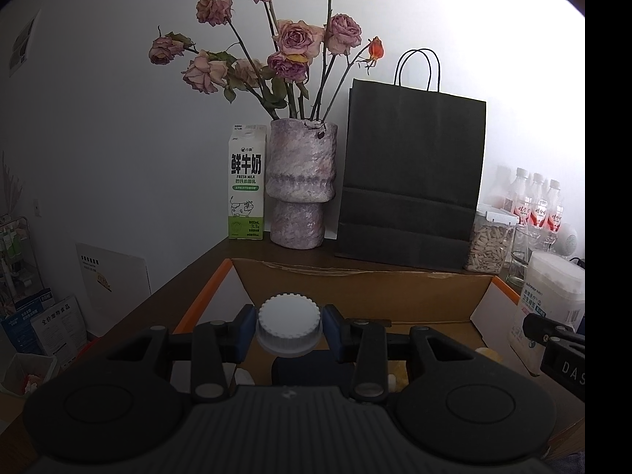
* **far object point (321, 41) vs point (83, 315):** point (83, 315)
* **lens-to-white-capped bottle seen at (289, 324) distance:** 141mm
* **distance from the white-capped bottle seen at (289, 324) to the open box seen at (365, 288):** 175mm
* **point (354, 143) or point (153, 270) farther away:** point (153, 270)
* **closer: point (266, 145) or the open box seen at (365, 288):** the open box seen at (365, 288)
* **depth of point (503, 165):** 457mm
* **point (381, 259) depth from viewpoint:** 482mm
